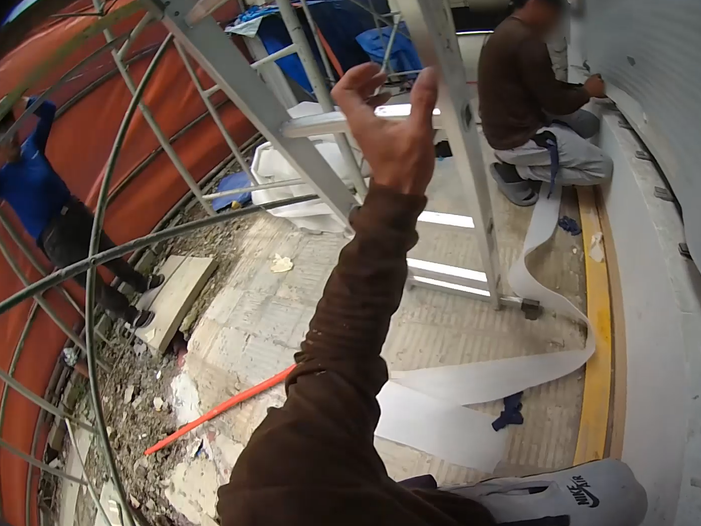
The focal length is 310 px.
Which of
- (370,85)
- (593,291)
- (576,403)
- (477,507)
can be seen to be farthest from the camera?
(593,291)

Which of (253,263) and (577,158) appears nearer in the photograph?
(577,158)

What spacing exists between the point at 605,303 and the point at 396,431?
810 mm

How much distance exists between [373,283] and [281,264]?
4.017ft

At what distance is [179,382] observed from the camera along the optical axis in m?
1.273

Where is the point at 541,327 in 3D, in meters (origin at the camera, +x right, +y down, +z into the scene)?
(0.593, 0.200, 0.819)

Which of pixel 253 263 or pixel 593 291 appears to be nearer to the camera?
pixel 593 291

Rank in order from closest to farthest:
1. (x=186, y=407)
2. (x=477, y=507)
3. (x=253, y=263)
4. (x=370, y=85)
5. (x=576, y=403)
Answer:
(x=370, y=85)
(x=477, y=507)
(x=576, y=403)
(x=186, y=407)
(x=253, y=263)

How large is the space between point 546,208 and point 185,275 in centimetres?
197.7

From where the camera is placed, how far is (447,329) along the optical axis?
3.150 feet

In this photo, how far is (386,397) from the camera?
2.698 ft

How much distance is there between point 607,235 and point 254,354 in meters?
1.509

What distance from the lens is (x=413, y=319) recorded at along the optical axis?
1018 millimetres

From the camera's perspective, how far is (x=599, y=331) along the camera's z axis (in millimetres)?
723

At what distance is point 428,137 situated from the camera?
0.774ft

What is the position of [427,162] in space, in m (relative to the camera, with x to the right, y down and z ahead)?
(0.066, -0.090, 0.256)

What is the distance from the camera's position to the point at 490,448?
65.1 centimetres

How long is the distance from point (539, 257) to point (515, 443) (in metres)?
0.690

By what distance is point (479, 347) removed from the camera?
0.871 m

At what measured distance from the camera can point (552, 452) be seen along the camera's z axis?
0.569 meters

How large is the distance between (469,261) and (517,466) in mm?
734

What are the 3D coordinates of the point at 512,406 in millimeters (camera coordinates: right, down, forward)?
(433, 396, 694)

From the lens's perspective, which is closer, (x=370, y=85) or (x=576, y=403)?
(x=370, y=85)
